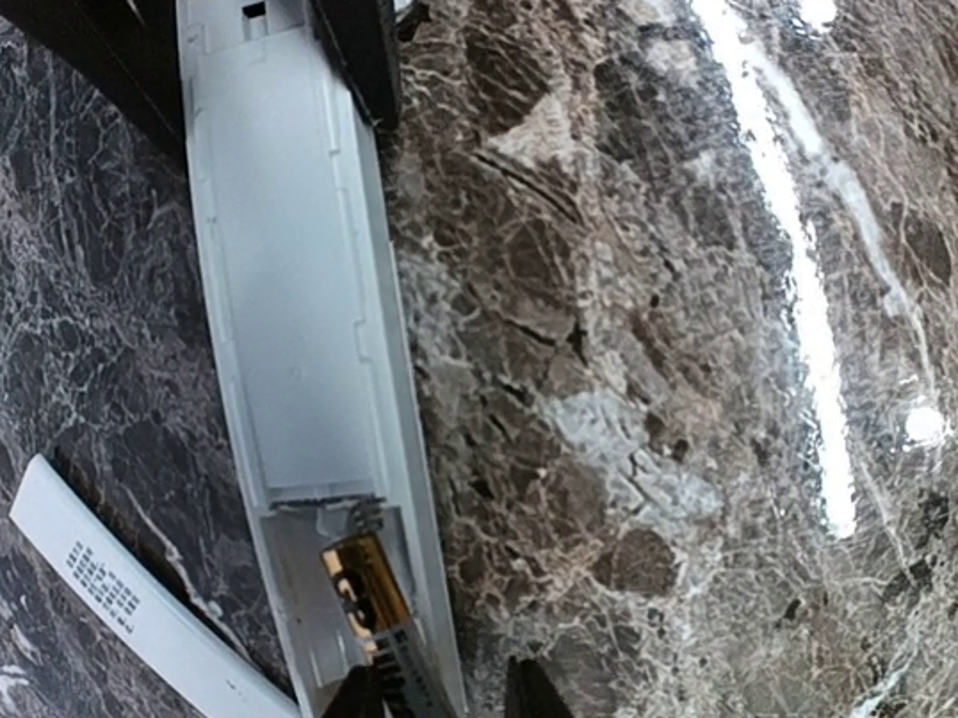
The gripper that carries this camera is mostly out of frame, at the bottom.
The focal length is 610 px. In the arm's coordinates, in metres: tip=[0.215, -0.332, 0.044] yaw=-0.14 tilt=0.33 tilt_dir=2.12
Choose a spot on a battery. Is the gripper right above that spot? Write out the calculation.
Battery: at (374, 606)
Spot straight below the gripper: (448, 688)
Error right in the image ≈ -0.011 m
Error up in the image ≈ 0.016 m
Image right, in the arm's axes = (cos(yaw), sin(yaw)) = (cos(-0.14), sin(-0.14)) = (0.990, -0.140)
Image up, in the arm's axes = (-sin(yaw), cos(yaw)) = (0.140, 0.990)
Move = error right · image right + error up · image up = -0.011 · (0.990, -0.140) + 0.016 · (0.140, 0.990) = (-0.009, 0.017) m
Goal = tip + move = (0.215, -0.332) + (-0.009, 0.017) = (0.206, -0.315) m
Distance to move = √((-0.009)² + 0.017²) = 0.019 m
Lined up (within 0.02 m)? 0.019 < 0.02, so yes
